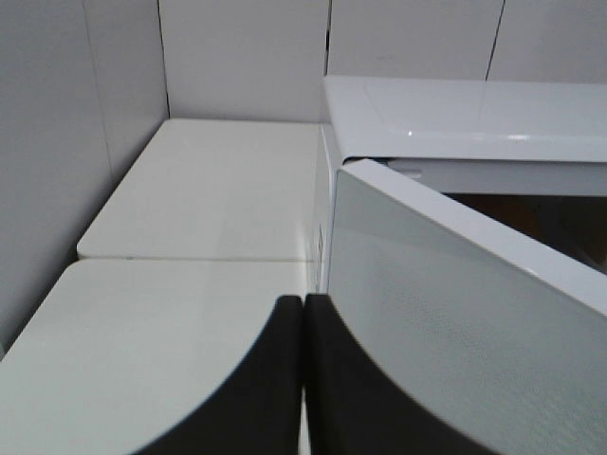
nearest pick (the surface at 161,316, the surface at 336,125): The surface at 336,125
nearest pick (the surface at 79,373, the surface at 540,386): The surface at 540,386
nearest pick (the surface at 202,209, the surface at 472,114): The surface at 472,114
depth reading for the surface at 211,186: 871 millimetres
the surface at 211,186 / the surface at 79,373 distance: 436 millimetres
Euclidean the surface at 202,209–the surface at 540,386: 626 millimetres
